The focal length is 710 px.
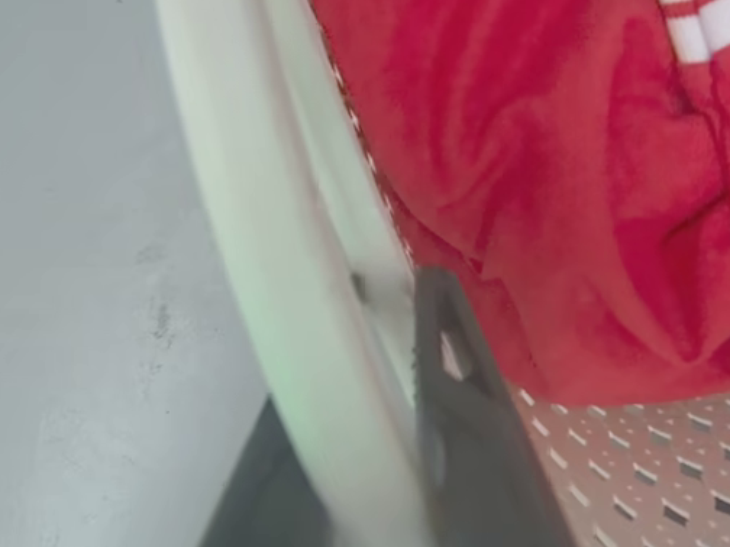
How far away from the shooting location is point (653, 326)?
0.169 m

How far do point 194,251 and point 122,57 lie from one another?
0.111 m

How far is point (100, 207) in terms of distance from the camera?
400 mm

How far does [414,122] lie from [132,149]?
0.844ft

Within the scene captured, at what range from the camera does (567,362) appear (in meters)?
0.179

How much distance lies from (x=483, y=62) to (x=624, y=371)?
3.36 inches

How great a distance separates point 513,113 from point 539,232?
0.100ft

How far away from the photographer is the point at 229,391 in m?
0.409

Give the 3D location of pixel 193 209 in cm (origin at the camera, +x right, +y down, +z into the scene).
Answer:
(-9.5, -3.6, 40.0)

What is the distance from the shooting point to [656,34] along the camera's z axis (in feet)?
0.544

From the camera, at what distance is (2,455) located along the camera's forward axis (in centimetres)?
41.8

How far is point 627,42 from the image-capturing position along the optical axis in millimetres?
166

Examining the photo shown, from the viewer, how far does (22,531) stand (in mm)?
427

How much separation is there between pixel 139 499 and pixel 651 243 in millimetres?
358

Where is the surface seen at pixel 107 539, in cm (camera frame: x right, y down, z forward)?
(-15.2, 15.8, 43.5)

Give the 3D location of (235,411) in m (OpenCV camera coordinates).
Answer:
(-0.074, 0.079, 0.415)

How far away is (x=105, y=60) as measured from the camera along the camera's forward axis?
1.254 feet
